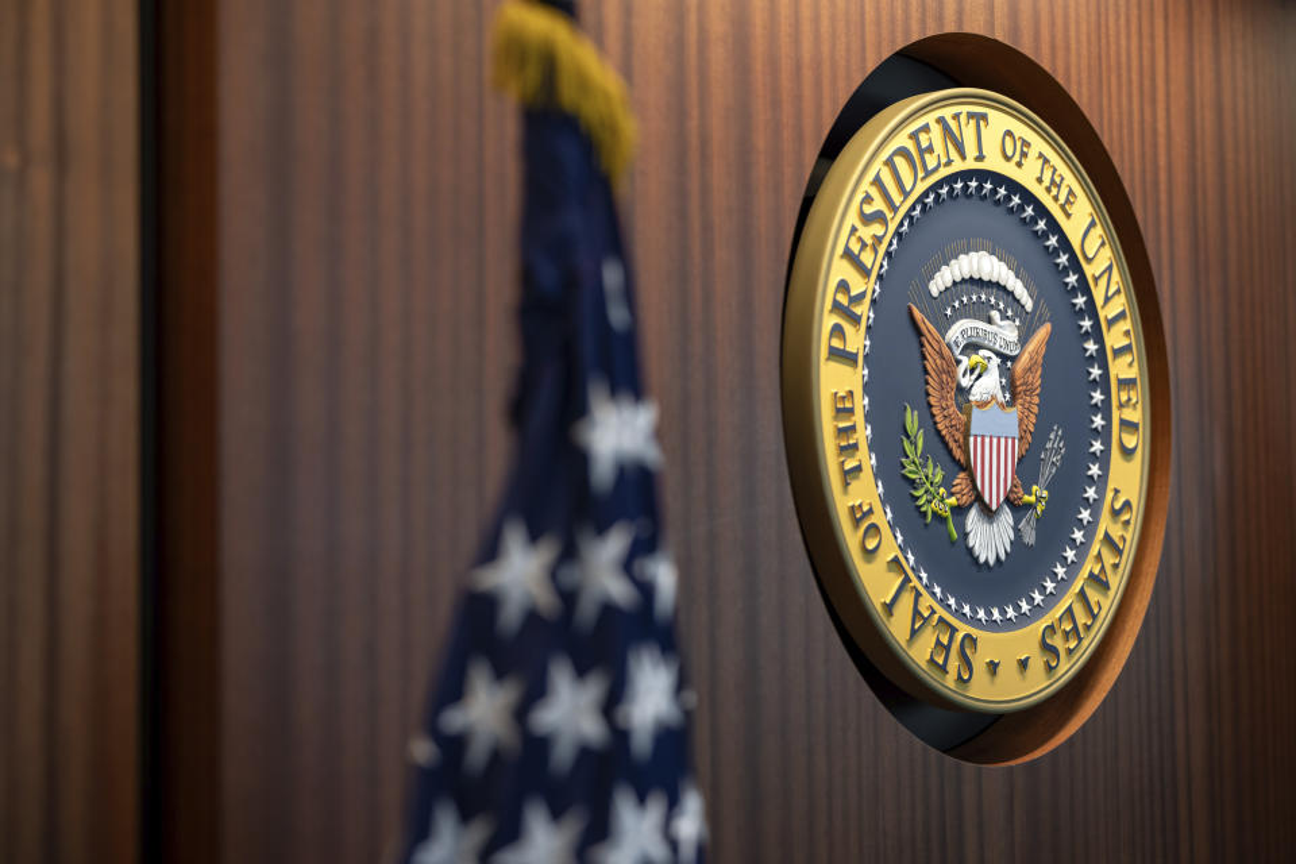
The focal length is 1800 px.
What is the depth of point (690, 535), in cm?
150.9
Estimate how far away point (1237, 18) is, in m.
2.232
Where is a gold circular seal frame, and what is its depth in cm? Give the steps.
Pixel: (836, 407)
Endpoints: (928, 93), (976, 709)
Size in the image = √((976 − 928)² + (709 − 93)²) = 618 px
True size ≈ 58.2 cm
Depth = focal length × true size / size in the image = 1800 × 58.2 / 618 = 169.5 cm
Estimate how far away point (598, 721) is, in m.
1.152
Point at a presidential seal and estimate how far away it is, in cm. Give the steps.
Pixel: (965, 402)
Endpoints: (944, 95), (987, 710)
Size in the image = √((987 − 944)² + (710 − 95)²) = 617 px
True size ≈ 60.4 cm
Depth = focal length × true size / size in the image = 1800 × 60.4 / 617 = 176.2 cm
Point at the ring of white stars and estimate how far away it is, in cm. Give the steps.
Pixel: (1002, 307)
Endpoints: (990, 177), (1014, 623)
Size in the image = √((1014 − 990)² + (623 − 177)²) = 447 px
True size ≈ 45.7 cm
Depth = focal length × true size / size in the image = 1800 × 45.7 / 447 = 184.0 cm
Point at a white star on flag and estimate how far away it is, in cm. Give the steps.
Pixel: (570, 713)
Endpoints: (563, 774), (570, 660)
Size in the image = √((570 − 563)² + (774 − 660)²) = 114 px
True size ≈ 7.3 cm
Depth = focal length × true size / size in the image = 1800 × 7.3 / 114 = 115.3 cm
